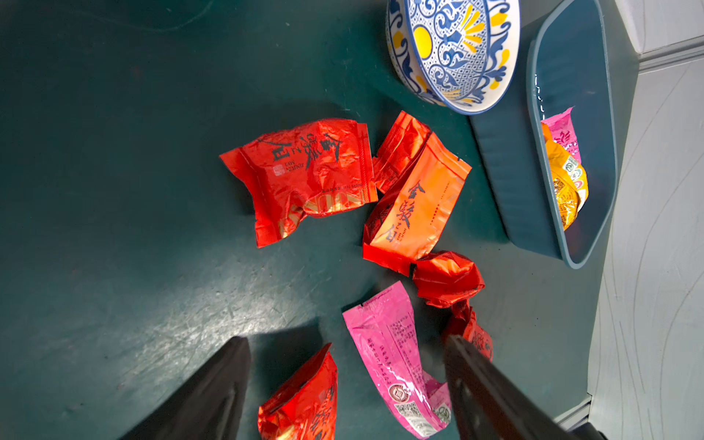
If the photo were a map with north at the top, would the orange sachet at (404,226) be north of the pink sachet at (380,321)?
yes

If your eyes travel up the frame, which of the pink sachet at (380,321) or the orange sachet at (404,226) is the final one they meet?
the orange sachet

